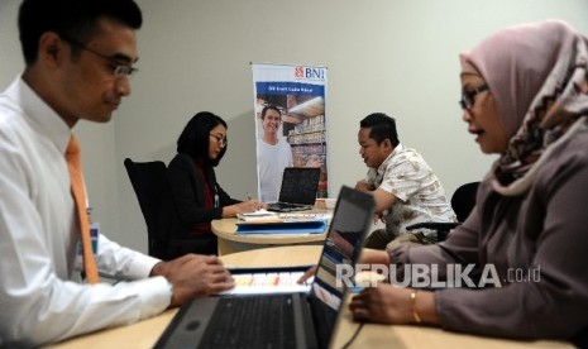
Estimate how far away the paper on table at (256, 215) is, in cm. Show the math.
Edges: (237, 216), (278, 215)
Real size ≈ 24.2 cm
Size in the image = √((278 − 237)² + (216 − 215)²) = 41 px
Focal length ≈ 430 px
Depth = focal length × real size / size in the image = 430 × 24.2 / 41 = 253.8 cm
